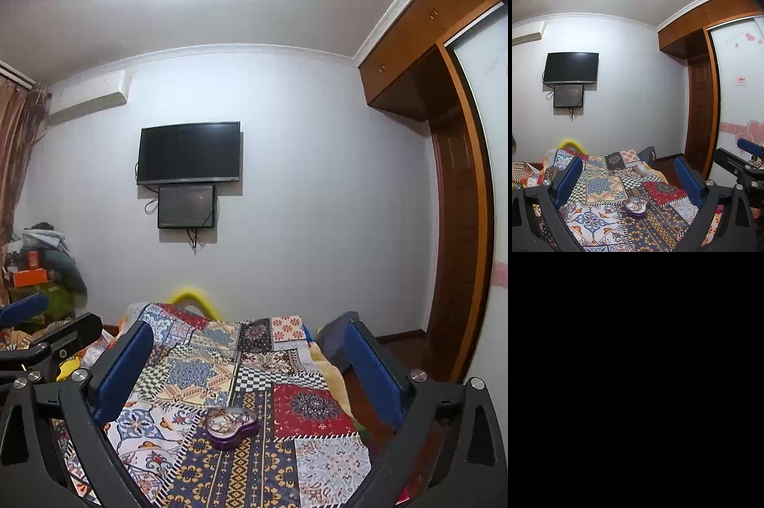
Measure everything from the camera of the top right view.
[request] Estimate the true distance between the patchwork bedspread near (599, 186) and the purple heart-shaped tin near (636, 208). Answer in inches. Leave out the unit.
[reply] 8.5
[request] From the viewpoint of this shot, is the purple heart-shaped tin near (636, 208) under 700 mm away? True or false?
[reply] true
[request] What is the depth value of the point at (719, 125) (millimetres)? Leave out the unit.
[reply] 1067
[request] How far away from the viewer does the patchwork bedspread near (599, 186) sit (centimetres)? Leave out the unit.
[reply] 48.1
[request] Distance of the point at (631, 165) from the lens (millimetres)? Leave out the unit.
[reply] 886
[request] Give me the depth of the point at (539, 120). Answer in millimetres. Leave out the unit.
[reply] 1153
